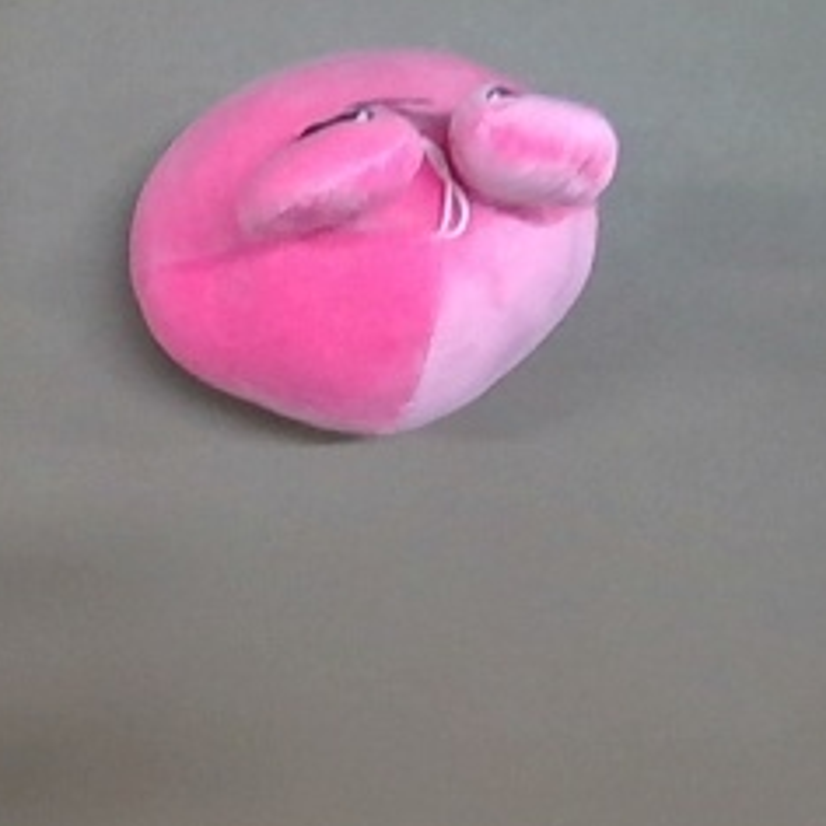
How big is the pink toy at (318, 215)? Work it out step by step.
Real size ≈ 16.9 cm
Endpoints: (167, 156), (564, 312)
Size in pixels = √((564 − 167)² + (312 − 156)²) = 427 px
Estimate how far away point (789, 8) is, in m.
0.611
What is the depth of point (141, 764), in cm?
68.1
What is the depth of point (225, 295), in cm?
52.1
